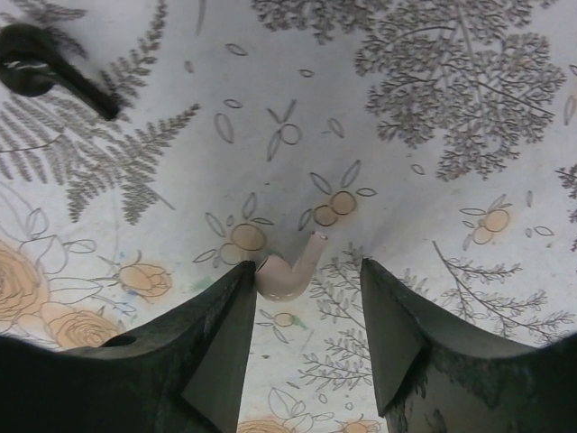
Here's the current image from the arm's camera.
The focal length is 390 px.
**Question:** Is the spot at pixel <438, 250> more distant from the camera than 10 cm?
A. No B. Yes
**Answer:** B

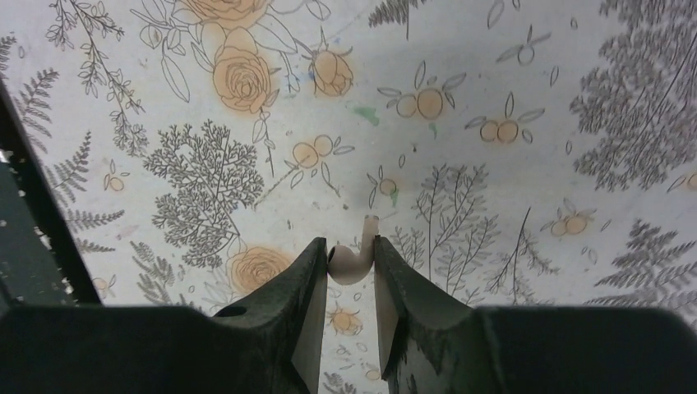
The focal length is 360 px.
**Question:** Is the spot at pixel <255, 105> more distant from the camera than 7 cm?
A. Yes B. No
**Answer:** A

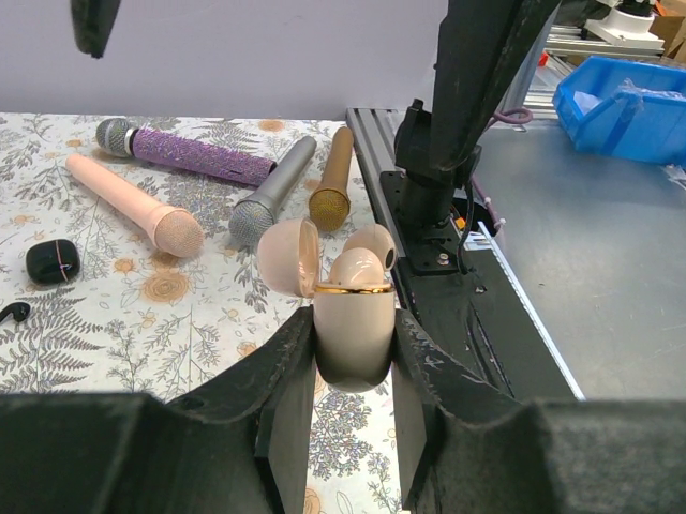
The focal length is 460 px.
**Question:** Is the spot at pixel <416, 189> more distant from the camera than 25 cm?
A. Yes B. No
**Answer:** A

